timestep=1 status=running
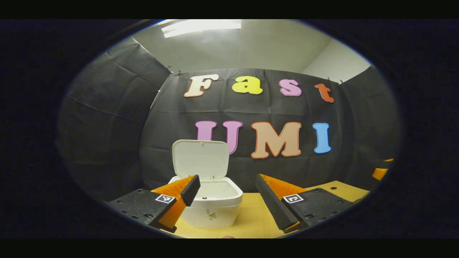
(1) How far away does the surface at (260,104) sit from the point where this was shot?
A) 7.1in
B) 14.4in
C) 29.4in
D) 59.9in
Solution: C) 29.4in
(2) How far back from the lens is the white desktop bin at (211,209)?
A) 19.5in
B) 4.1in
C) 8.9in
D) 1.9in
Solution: C) 8.9in
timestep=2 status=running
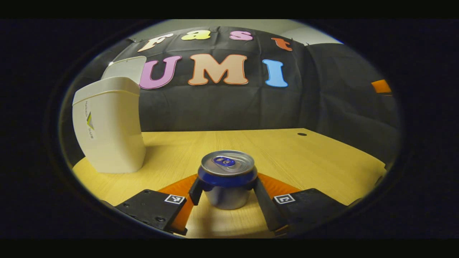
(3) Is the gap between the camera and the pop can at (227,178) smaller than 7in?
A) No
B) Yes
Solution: B) Yes
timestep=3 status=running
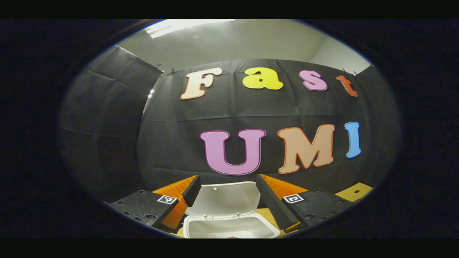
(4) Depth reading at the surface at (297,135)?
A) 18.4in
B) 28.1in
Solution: A) 18.4in
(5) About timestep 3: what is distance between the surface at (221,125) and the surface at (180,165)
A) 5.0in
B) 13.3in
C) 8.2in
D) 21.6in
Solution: B) 13.3in
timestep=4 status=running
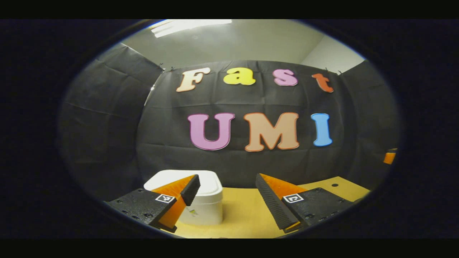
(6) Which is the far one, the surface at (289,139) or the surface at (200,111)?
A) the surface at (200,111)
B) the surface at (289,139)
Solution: A) the surface at (200,111)
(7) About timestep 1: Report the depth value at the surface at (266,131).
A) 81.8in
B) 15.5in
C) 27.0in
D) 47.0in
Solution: C) 27.0in
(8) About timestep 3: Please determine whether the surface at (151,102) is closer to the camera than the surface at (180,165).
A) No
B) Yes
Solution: A) No
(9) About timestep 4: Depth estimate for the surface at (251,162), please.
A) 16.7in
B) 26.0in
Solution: B) 26.0in
